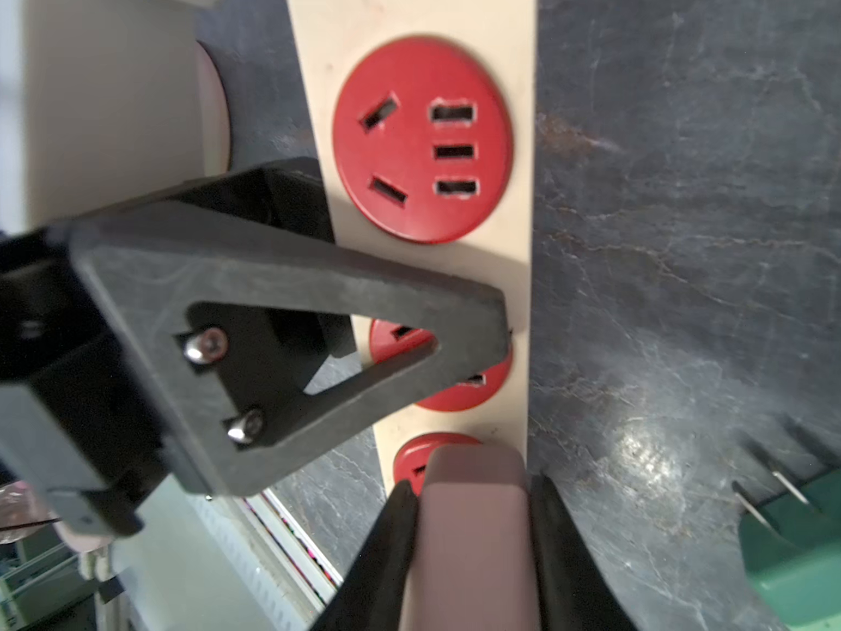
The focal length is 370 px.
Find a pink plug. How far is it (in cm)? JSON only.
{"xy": [474, 542], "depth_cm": 7.4}
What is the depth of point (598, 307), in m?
0.138
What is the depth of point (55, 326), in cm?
7.3
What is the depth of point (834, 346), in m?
0.108
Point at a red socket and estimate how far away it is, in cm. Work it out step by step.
Pixel: (412, 460)
Opposite edges: (396, 483), (455, 432)
Size in pixels = √((455 − 396)² + (483 − 432)²) = 78 px
True size ≈ 2.3 cm
Depth = focal length × true size ÷ size in pixels = 370 × 2.3 ÷ 78 = 10.9 cm
